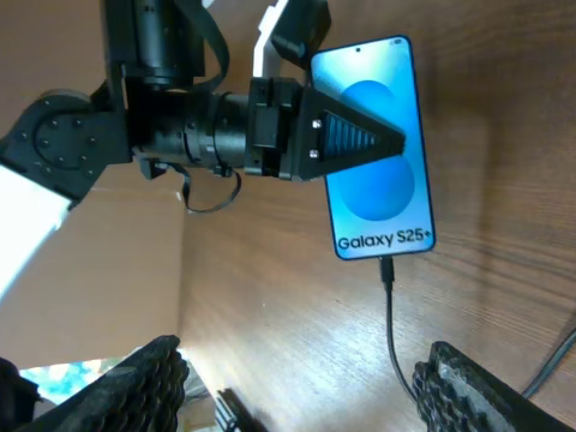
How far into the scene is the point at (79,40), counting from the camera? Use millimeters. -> 802 mm
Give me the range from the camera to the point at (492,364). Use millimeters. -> 267 mm
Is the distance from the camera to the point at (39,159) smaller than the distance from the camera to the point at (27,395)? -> yes
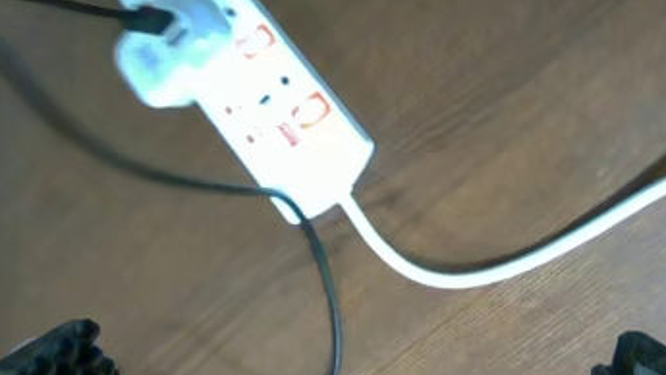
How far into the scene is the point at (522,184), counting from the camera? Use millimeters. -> 352 mm
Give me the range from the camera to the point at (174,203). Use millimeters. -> 428 mm
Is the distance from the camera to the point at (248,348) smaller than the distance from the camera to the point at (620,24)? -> no
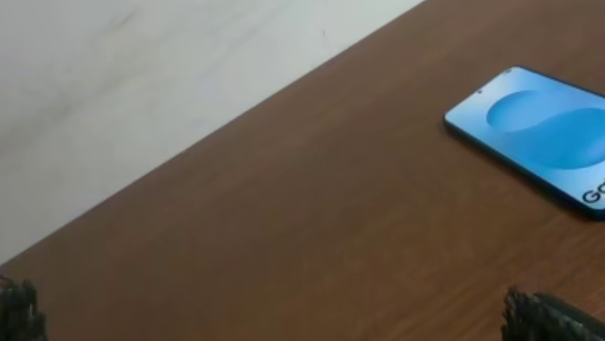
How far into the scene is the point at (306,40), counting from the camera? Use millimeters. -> 616 mm
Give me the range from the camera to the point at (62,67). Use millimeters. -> 568 mm
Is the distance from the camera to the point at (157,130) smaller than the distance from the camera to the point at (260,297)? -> no
